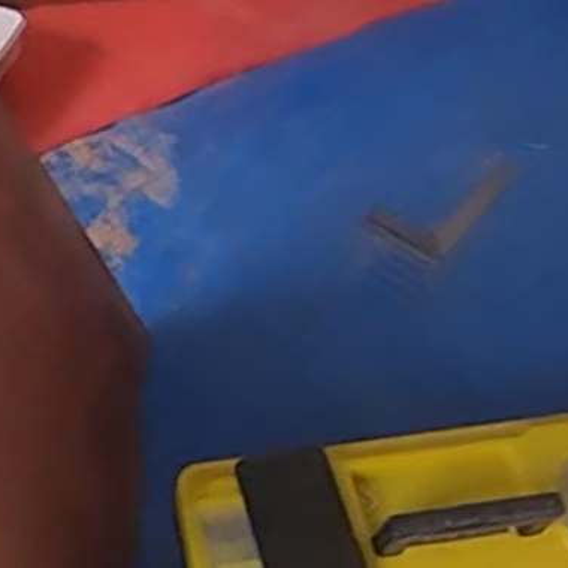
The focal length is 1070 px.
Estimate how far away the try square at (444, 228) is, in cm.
120.8
